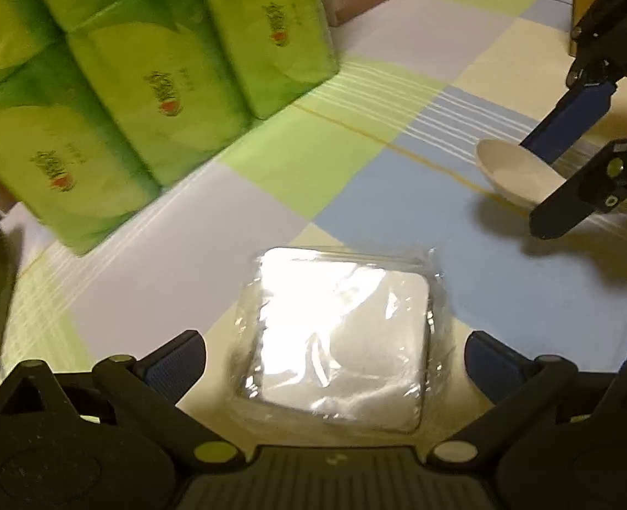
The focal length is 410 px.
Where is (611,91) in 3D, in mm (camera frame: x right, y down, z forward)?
(133, -72, 136)

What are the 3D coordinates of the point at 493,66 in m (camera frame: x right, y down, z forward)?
(0.133, -0.139, 0.260)

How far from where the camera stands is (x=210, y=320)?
197 millimetres

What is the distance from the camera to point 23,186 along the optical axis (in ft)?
0.652

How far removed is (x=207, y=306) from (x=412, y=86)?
201mm

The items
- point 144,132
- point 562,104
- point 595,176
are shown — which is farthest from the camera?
point 144,132

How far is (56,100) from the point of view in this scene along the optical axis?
184mm

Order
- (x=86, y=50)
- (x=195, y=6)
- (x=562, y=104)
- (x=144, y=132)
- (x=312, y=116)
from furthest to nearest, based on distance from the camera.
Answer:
(x=312, y=116) > (x=144, y=132) > (x=195, y=6) > (x=86, y=50) > (x=562, y=104)

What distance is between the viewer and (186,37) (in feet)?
0.694

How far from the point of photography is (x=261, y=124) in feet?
0.928

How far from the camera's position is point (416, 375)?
129mm

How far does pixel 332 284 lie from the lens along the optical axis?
0.145 m

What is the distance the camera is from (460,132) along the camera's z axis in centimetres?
22.8

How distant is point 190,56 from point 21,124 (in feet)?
0.363

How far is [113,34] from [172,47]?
3.9 cm

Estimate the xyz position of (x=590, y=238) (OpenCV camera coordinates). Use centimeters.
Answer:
(13.4, -0.7, 16.6)

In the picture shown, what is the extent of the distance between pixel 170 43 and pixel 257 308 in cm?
16.7

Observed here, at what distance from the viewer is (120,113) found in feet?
0.707

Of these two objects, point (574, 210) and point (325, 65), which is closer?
point (574, 210)

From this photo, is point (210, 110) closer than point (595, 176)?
No

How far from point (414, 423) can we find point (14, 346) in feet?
0.845

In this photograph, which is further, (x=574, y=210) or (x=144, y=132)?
(x=144, y=132)

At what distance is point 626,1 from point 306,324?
0.652 ft
